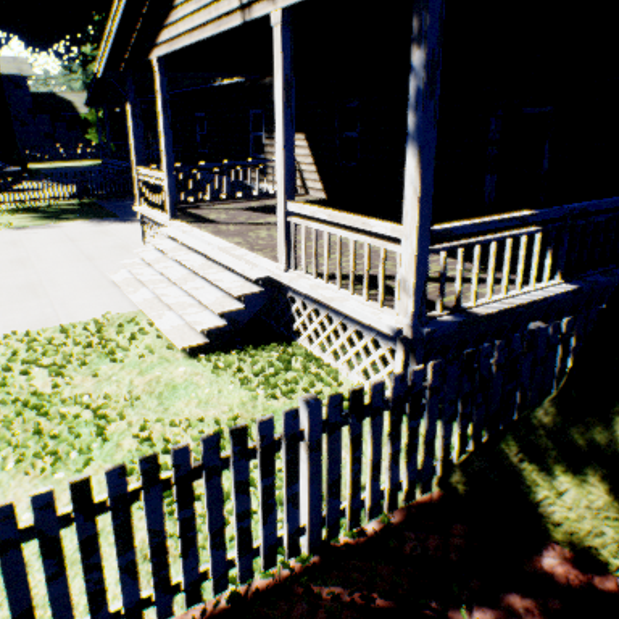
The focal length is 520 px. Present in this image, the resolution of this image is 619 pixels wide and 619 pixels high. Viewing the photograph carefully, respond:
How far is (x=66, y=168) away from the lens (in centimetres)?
3848

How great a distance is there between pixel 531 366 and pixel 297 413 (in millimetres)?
2611

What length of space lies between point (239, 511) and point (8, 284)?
9.19 metres

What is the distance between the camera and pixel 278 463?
5.07m

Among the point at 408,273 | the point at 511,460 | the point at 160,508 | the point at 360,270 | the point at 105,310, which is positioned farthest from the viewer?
the point at 105,310

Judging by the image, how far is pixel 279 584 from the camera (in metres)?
3.77

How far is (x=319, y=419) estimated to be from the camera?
12.1 ft

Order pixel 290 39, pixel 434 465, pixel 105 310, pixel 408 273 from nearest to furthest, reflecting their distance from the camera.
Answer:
pixel 434 465
pixel 408 273
pixel 290 39
pixel 105 310

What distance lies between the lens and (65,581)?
9.64 feet

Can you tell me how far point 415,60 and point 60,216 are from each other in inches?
659

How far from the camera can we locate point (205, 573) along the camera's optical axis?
11.6 ft

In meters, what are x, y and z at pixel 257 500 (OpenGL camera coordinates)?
(-0.47, -1.64, -4.59)

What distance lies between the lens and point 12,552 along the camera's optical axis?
271 centimetres

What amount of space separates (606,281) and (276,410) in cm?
464

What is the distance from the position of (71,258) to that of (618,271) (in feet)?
36.9

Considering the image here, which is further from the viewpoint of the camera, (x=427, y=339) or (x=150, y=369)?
(x=150, y=369)

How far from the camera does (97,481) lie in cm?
475

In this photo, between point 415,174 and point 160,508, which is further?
point 415,174

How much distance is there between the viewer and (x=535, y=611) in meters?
3.71

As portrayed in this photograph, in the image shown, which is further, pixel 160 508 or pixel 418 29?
pixel 418 29

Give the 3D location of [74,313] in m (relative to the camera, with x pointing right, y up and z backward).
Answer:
(-4.14, -0.06, -8.77)

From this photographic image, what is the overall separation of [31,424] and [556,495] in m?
5.11

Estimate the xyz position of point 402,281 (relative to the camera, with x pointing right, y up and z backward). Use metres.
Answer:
(0.93, 0.31, -5.39)
